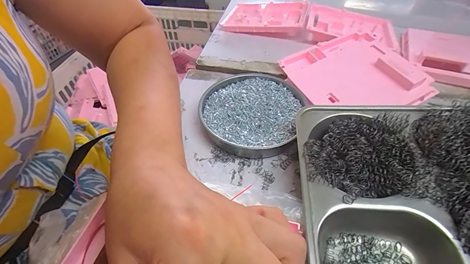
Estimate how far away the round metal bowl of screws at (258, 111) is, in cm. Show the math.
Opposite edges: (202, 105), (304, 105)
Physical size ≈ 13.4 cm
Size in pixels = 304 − 202 = 102 px
Focal length ≈ 250 px
Depth = focal length × physical size / size in pixels = 250 × 13.4 / 102 = 32.8 cm
